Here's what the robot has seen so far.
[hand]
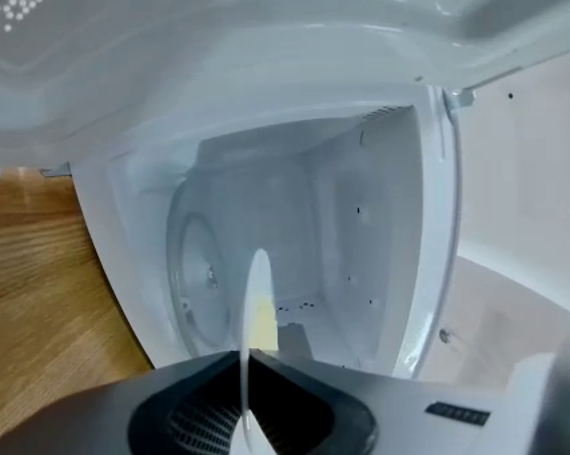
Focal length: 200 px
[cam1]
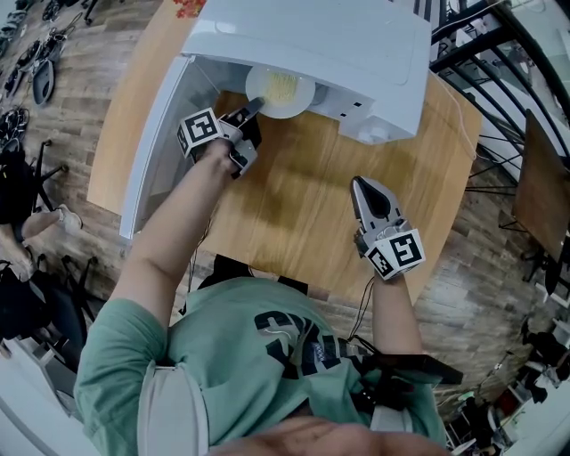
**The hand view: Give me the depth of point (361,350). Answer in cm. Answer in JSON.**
{"result_cm": 25}

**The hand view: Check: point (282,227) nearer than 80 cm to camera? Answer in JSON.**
{"result": true}

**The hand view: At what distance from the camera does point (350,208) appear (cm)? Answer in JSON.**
{"result_cm": 26}

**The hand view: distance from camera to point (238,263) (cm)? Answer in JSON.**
{"result_cm": 35}

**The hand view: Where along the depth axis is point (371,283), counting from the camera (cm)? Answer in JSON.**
{"result_cm": 23}

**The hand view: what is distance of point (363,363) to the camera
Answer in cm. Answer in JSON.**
{"result_cm": 24}

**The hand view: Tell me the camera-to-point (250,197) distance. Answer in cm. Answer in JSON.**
{"result_cm": 34}

